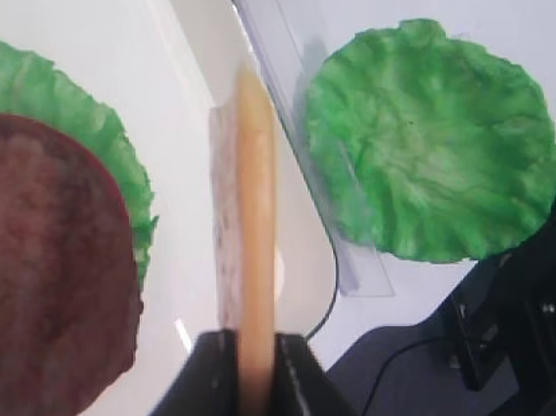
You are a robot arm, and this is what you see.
The distance separating the surface at 408,324 and the surface at 551,255 is roughly 16cm.
The distance separating the surface at 304,113 and the surface at 121,301 is roughly 15cm.
The distance separating the surface at 331,262 and the surface at 228,344 is roughly 18cm.
The range from the camera to the surface at 408,324 is 35cm.
The z-distance from the camera to the surface at 136,161 is 22cm.
The surface at 331,262 has a depth from the camera of 28cm.
Looking through the camera, the surface at 304,113 is about 31cm away.
Given the surface at 228,344 and the surface at 551,255, the farther one from the lens is the surface at 551,255.
